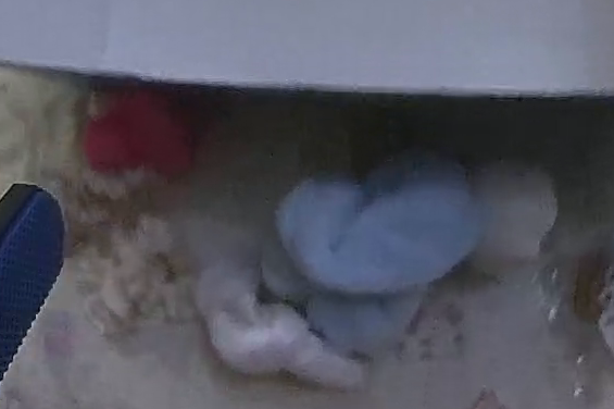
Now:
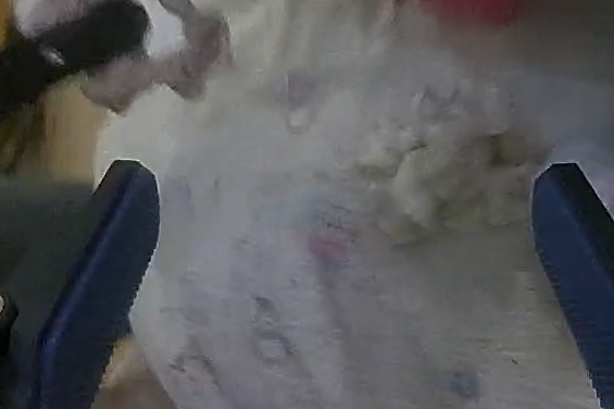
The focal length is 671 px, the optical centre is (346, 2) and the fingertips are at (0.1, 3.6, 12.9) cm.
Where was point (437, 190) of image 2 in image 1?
[130, 292]
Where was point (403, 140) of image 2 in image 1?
[105, 262]
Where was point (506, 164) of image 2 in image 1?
[176, 277]
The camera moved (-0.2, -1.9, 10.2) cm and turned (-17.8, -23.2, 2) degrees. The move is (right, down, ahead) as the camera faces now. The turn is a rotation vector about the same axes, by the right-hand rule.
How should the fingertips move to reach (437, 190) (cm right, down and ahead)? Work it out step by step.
Match in image 1: (130, 292)
Lens distortion: too large to triangulate
Estimated depth ≈ 21.2 cm
Right of the camera ≈ 3.0 cm
Down from the camera ≈ 6.1 cm
From the fingertips = (right, down, depth) - fingertips = (3.0, 6.1, 21.2) - (0.1, 3.6, 12.9) = (2.9, 2.5, 8.3) cm
Between the fingers? no
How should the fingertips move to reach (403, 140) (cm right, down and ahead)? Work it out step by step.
Match in image 1: (105, 262)
Lens distortion: too large to triangulate
Estimated depth ≈ 22.6 cm
Right of the camera = (x - centre x) × depth / focal length = (403 - 346) × 22.6 / 671 = 1.9 cm
Down from the camera = (y - centre y) × depth / focal length = (140 - 2) × 22.6 / 671 = 4.6 cm
From the fingertips = (right, down, depth) - fingertips = (1.9, 4.6, 22.6) - (0.1, 3.6, 12.9) = (1.8, 1.0, 9.7) cm
Between the fingers? no
